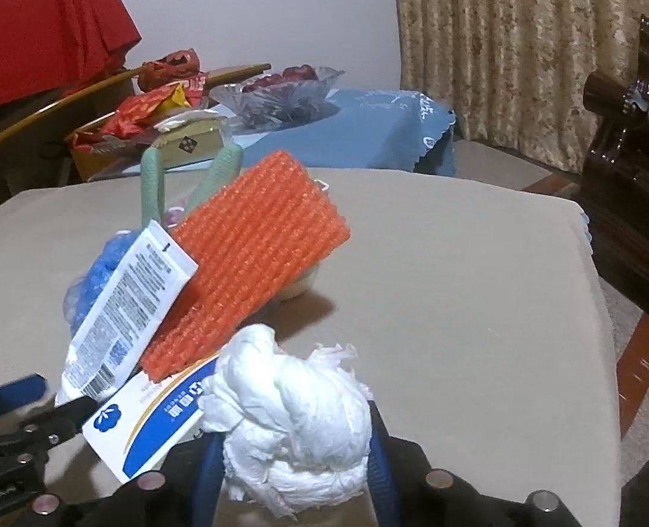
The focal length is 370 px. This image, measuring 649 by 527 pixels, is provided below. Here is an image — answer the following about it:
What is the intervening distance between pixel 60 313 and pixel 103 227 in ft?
0.555

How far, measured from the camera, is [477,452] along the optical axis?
15.1cm

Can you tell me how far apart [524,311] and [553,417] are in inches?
3.27

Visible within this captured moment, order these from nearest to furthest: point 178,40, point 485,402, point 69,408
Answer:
point 69,408 < point 485,402 < point 178,40

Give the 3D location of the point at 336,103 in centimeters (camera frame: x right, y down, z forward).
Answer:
(3.3, -37.1, 79.0)

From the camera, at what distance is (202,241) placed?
0.597ft

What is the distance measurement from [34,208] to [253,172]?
2.288 ft

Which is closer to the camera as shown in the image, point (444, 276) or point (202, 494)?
point (202, 494)

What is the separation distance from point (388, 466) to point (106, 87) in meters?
1.352

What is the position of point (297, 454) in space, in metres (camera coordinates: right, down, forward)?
(-0.006, 0.049, 0.086)

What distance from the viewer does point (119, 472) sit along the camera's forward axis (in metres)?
0.122

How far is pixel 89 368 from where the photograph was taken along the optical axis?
0.559 feet

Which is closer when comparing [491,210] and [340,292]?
[340,292]

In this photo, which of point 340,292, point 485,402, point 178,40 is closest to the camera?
point 485,402

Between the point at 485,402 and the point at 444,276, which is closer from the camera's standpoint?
the point at 485,402

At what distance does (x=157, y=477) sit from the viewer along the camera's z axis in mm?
69

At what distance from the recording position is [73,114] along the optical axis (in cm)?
103.5

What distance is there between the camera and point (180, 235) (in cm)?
18.3

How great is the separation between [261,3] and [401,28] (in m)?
0.997

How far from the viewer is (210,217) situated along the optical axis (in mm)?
184

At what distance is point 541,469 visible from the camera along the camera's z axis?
0.447 ft

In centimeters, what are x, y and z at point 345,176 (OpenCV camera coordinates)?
(2.4, -10.0, 41.3)

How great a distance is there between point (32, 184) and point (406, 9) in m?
2.312
